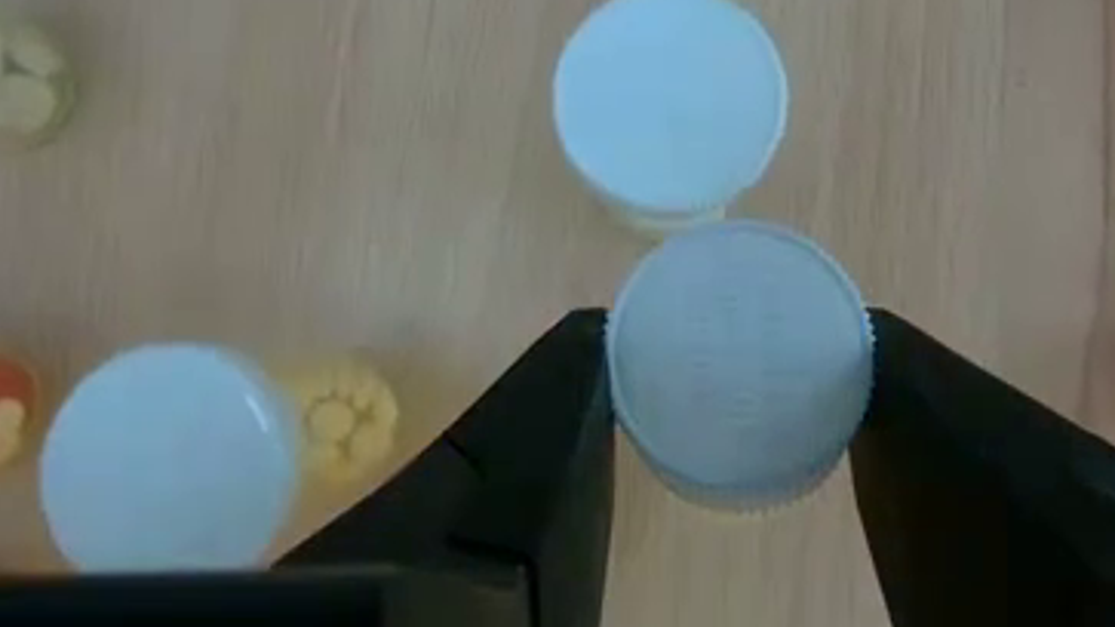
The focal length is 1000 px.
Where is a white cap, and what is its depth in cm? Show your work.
Pixel: (167, 450)
Edge pixels: (41, 457), (296, 457)
Size in pixels = 296 - 41 = 255 px
True size: about 2.7 cm
Distance from the camera = focal length * true size / size in pixels = 1000 * 2.7 / 255 = 10.6 cm
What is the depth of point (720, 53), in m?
0.110
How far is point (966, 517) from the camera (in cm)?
8.0
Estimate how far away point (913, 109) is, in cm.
17.2
